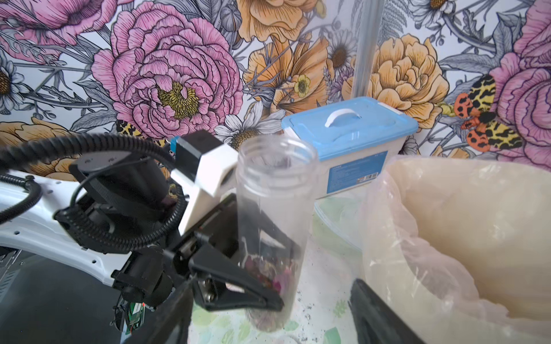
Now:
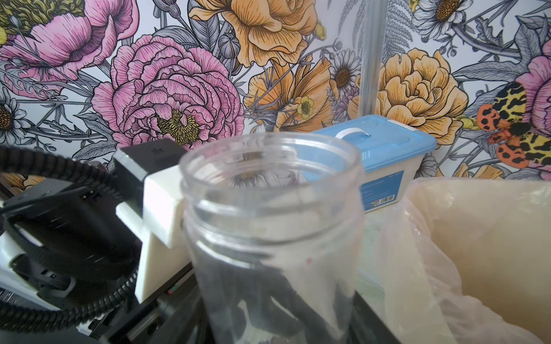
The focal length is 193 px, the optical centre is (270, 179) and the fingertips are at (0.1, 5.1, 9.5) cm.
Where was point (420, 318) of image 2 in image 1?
[386, 253]
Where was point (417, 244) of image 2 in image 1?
[390, 205]
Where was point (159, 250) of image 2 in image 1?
[202, 199]
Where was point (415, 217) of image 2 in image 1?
[390, 185]
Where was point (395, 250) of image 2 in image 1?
[373, 210]
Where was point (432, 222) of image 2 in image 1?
[405, 191]
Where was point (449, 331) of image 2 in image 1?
[404, 259]
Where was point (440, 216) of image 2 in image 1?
[411, 186]
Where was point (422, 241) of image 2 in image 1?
[393, 202]
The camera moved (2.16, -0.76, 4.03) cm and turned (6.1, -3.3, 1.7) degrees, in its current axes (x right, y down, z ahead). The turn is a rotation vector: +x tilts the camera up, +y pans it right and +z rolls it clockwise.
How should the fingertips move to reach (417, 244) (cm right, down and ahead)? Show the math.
Same point in image 1: (390, 205)
Lens distortion: small, but non-square pixels can throw off triangulation
Depth ≈ 16.9 cm
Right of the camera ≈ 12.9 cm
Down from the camera ≈ 5.3 cm
Offset = (right, down, depth) - fingertips = (12.9, 5.3, 16.9) - (0.1, 5.1, 9.5) = (12.8, 0.2, 7.4) cm
Between the fingers? no
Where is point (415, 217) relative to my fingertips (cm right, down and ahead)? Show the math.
Same point in image 1: (390, 185)
Lens distortion: small, but non-square pixels can throw off triangulation
Depth ≈ 19.8 cm
Right of the camera ≈ 14.9 cm
Down from the camera ≈ 3.6 cm
Offset = (right, down, depth) - fingertips = (14.9, 3.6, 19.8) - (0.1, 5.1, 9.5) = (14.8, -1.5, 10.3) cm
Between the fingers? no
